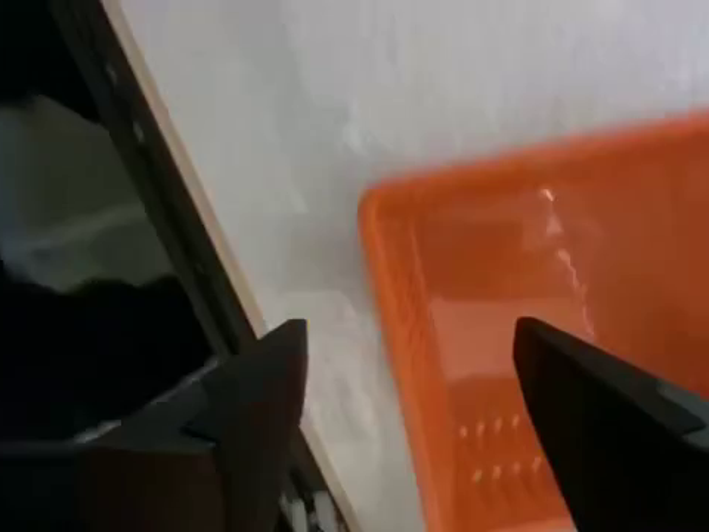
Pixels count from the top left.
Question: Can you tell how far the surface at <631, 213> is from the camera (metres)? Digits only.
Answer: 0.194

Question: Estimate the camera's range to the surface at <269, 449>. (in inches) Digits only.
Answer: 3.1

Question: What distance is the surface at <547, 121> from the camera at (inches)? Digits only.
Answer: 7.6

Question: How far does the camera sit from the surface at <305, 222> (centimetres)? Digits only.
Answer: 20.7

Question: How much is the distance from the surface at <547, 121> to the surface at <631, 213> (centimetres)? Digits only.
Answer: 5.2

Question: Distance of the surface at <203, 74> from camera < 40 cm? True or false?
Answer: True.

